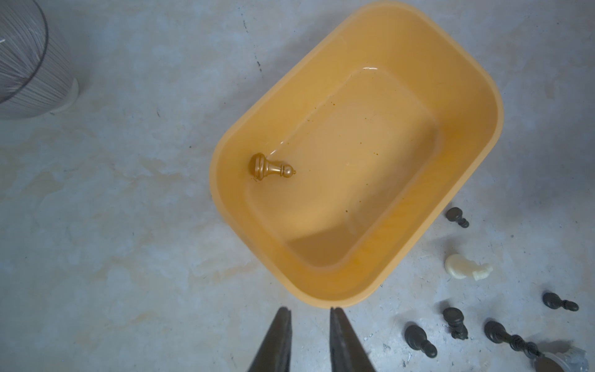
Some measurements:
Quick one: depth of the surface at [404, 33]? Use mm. Approximately 203 millimeters.
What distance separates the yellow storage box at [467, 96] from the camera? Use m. It's roughly 0.198 meters from the lens.
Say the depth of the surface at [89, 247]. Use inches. The surface at [89, 247] sits about 8.2 inches away.
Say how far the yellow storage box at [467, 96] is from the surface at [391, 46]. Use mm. Approximately 88 millimeters.
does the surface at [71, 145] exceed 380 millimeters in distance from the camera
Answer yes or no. No
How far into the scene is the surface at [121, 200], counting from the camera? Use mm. Somewhere near 217 millimeters.
